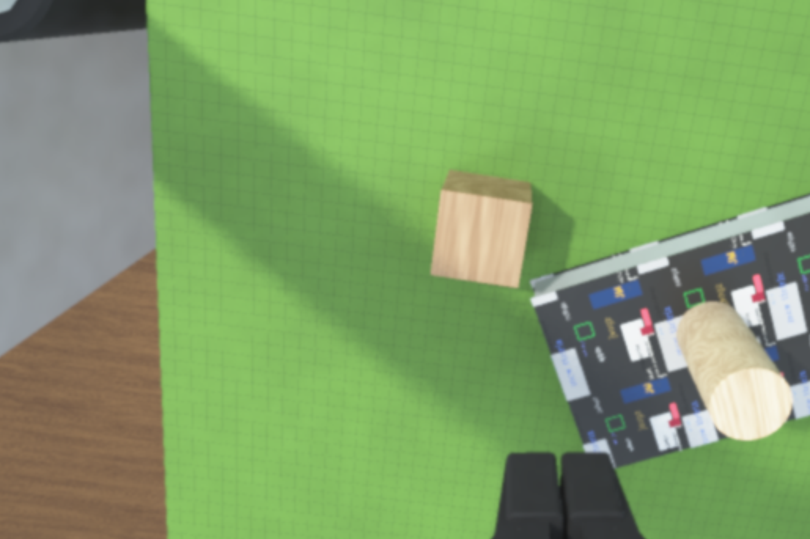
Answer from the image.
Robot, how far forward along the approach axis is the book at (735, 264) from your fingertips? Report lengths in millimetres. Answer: 266 millimetres
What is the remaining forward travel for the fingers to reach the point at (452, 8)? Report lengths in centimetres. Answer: 29.6 centimetres
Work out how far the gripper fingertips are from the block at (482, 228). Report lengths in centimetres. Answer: 25.2 centimetres
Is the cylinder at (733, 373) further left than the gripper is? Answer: Nope
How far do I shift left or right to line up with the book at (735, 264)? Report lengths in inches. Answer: Right 4.6 inches
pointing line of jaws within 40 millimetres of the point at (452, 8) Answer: Nope
